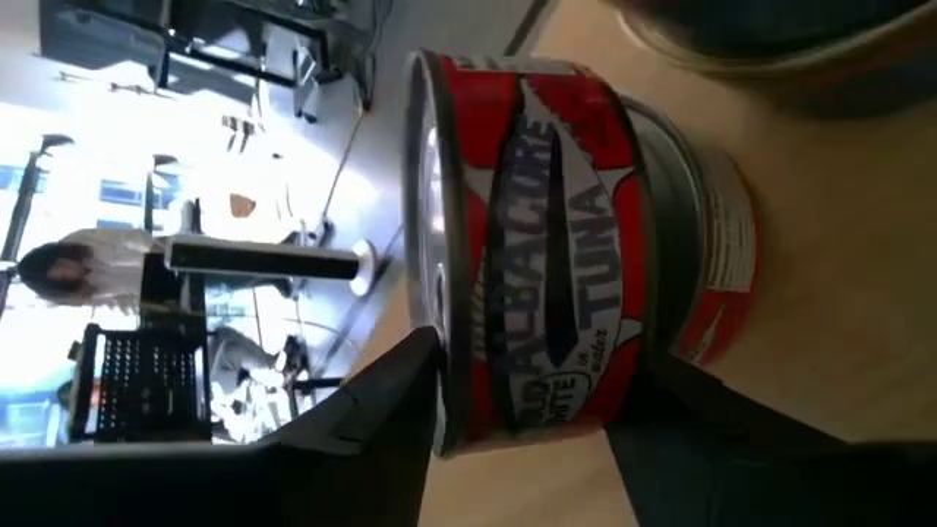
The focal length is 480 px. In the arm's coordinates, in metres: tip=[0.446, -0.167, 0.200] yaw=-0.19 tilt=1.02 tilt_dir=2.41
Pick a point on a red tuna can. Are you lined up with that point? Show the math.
Red tuna can: at (542, 251)
Where the gripper would land if lowered vertically: (685, 337)
Offset right in the picture ~ 0.031 m, after correcting for the viewing angle (in raw pixels, the point is left of the landing spot)
Offset up in the picture ~ 0.017 m
Picture right, in the arm's axes = (cos(yaw), sin(yaw)) = (cos(-0.19), sin(-0.19)) = (0.982, -0.189)
Picture up, in the arm's axes = (-sin(yaw), cos(yaw)) = (0.189, 0.982)
Move = offset right * picture right + offset up * picture up = 0.031 * (0.982, -0.189) + 0.017 * (0.189, 0.982) = (0.034, 0.011) m
Target = tip + move = (0.446, -0.167) + (0.034, 0.011) = (0.480, -0.156) m
Length of the move = sqrt(0.034**2 + 0.011**2) = 0.036 m
Lined up (within 0.02 m)? 0.036 >= 0.02, so no
